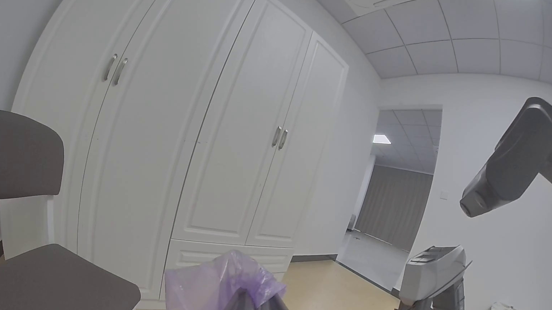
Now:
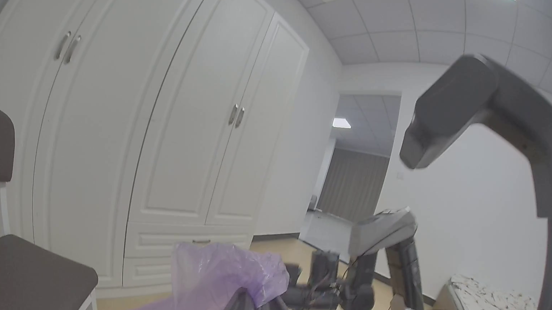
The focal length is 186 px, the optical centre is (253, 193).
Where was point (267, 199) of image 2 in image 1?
[306, 219]
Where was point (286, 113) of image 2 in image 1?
[329, 133]
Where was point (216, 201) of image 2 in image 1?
[258, 222]
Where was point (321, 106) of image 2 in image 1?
[360, 123]
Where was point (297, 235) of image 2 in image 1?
[334, 257]
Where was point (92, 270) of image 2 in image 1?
[134, 286]
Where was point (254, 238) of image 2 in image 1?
[293, 258]
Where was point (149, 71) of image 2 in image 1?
[195, 94]
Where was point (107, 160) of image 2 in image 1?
[154, 179]
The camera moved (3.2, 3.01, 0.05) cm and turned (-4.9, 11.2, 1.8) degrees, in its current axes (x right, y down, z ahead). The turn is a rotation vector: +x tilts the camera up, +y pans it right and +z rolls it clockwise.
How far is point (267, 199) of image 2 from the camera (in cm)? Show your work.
Same point in image 1: (306, 219)
Lens distortion: small
Without the rotation = (306, 219) rotated by (4.9, -11.2, -1.8) degrees = (269, 201)
Disparity in x = 269 - 267 = 2 px, too small to triangulate
Estimated depth ≈ 211.6 cm
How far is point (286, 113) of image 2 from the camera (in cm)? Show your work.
Same point in image 1: (329, 133)
Lens distortion: small
Without the rotation = (329, 133) rotated by (4.9, -11.2, -1.8) degrees = (289, 117)
Disparity in y = 117 - 113 = 4 px, too small to triangulate
Estimated depth ≈ 114.6 cm
